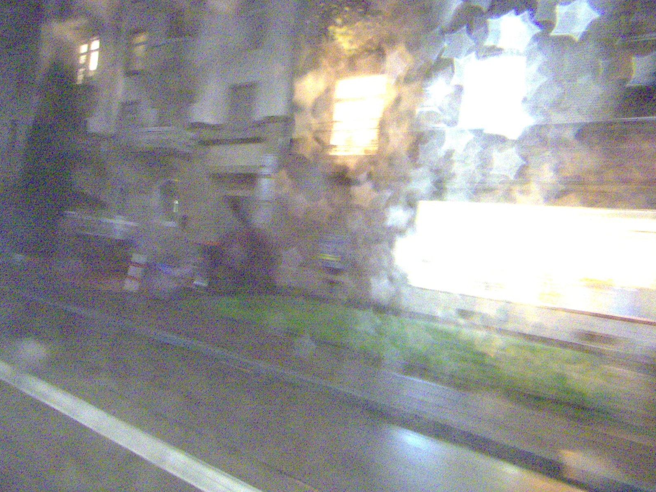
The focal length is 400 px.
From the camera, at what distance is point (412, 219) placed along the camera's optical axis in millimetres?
11959

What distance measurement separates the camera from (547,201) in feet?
33.9

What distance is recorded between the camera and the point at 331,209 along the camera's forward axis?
43.7 ft

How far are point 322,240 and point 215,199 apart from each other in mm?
5736

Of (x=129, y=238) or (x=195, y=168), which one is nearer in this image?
(x=195, y=168)

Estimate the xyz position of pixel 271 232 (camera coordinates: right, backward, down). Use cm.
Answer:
(-198, -1392, -44)

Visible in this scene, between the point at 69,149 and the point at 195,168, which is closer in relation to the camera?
the point at 69,149

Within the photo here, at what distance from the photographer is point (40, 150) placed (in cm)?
1236

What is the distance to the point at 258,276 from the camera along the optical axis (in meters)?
13.1

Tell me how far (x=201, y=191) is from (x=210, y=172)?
832 mm

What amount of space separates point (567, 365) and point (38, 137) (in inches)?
593

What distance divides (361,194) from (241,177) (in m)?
5.73

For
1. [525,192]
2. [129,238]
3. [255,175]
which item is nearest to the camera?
[525,192]

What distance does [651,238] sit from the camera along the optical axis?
13.5 meters

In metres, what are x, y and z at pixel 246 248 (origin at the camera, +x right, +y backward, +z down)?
(-2.55, -12.46, 0.07)

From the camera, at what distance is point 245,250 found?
12.4m

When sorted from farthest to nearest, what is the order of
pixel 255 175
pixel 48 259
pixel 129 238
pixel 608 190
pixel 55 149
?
pixel 129 238 → pixel 255 175 → pixel 55 149 → pixel 48 259 → pixel 608 190

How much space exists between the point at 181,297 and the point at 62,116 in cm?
849

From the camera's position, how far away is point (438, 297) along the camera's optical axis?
11.4m

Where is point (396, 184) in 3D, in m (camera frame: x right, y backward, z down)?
(2.02, -12.26, -1.76)

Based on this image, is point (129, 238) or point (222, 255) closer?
point (222, 255)

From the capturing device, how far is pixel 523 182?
32.1ft

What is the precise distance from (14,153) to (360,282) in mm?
25429
